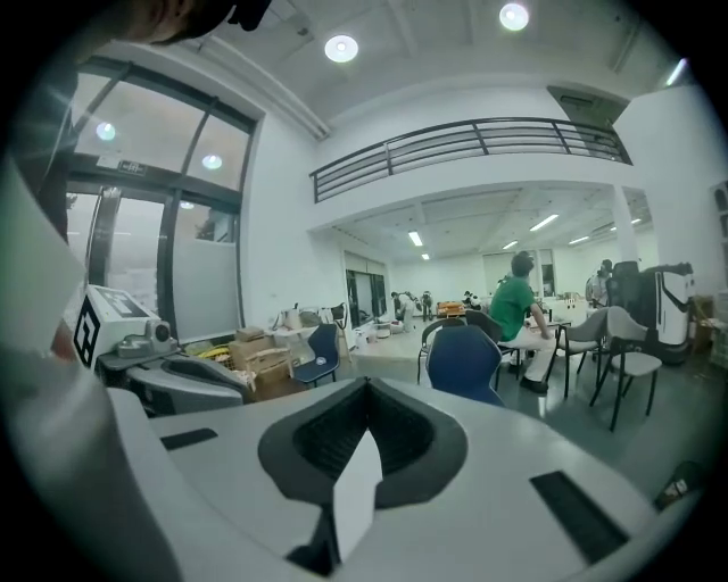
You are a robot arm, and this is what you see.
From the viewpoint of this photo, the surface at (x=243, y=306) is 2170 mm away.
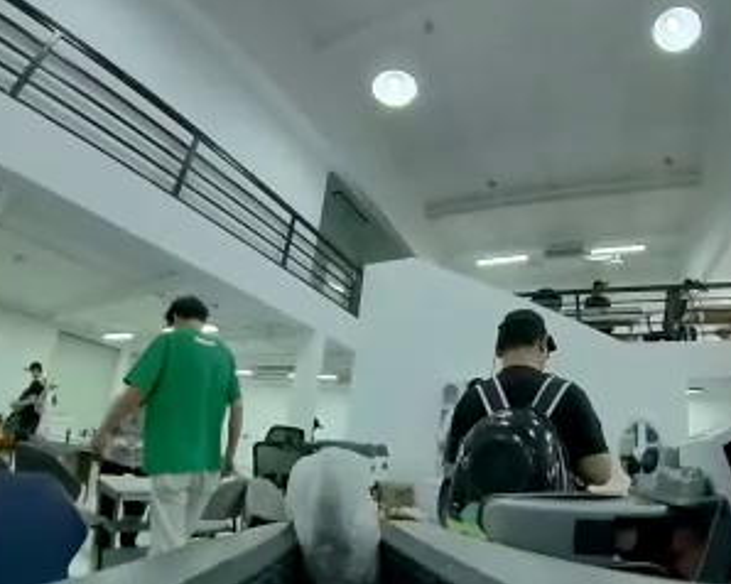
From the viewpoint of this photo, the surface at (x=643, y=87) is 4561 mm away.
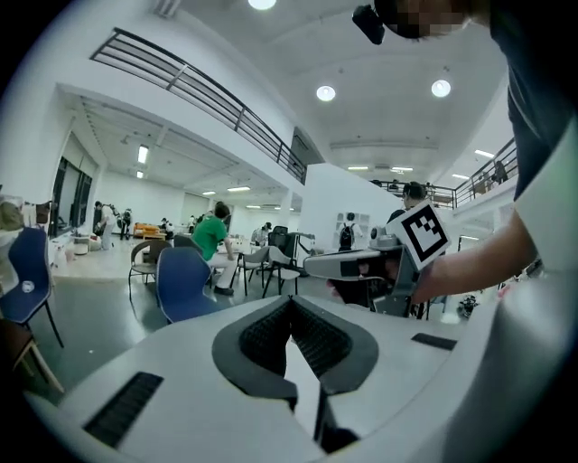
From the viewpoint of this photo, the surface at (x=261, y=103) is 2980 mm away.
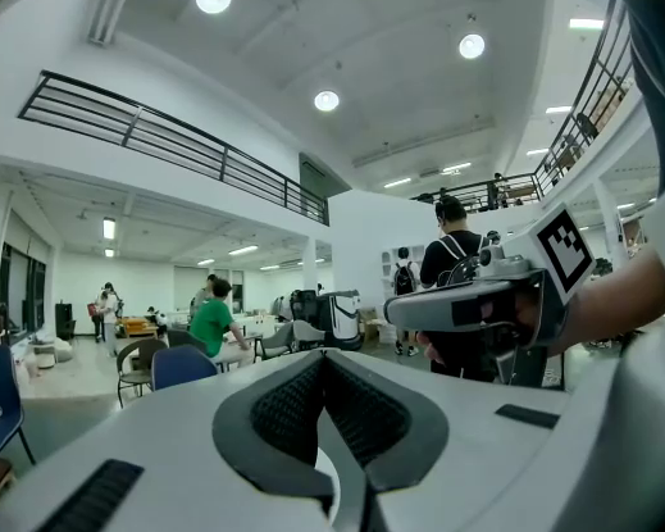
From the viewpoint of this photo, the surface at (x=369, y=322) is 3836 mm away.
